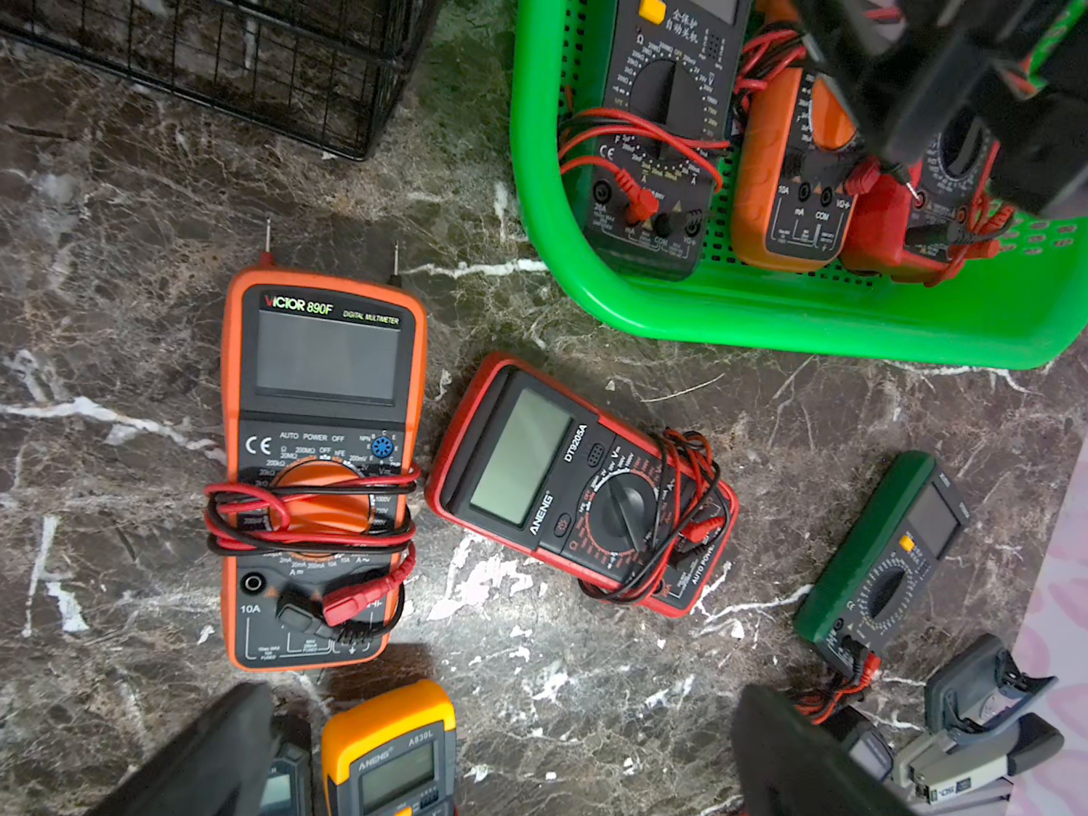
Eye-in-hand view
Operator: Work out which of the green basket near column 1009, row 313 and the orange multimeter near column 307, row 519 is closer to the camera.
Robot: The orange multimeter.
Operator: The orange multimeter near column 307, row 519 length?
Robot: 166 mm.
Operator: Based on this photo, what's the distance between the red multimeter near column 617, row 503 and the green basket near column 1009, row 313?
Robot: 266 mm.
